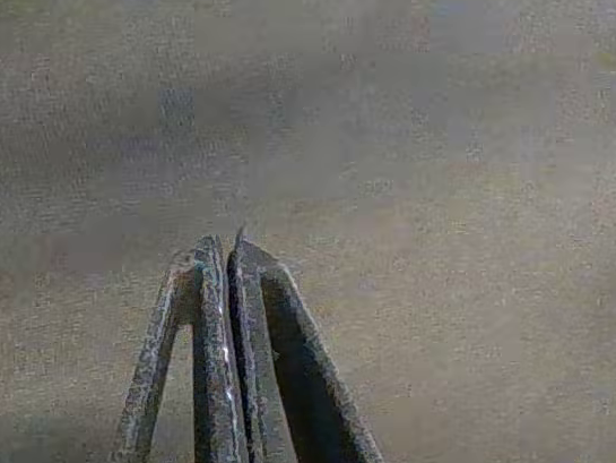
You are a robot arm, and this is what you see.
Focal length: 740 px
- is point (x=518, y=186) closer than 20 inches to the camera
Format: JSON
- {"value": true}
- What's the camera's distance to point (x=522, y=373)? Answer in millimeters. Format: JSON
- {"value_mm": 223}
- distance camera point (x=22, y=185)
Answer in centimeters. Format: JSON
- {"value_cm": 13}
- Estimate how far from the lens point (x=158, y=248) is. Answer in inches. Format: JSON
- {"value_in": 6}
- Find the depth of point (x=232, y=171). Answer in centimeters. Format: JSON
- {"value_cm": 16}
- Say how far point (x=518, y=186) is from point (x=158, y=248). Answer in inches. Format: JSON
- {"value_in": 4}
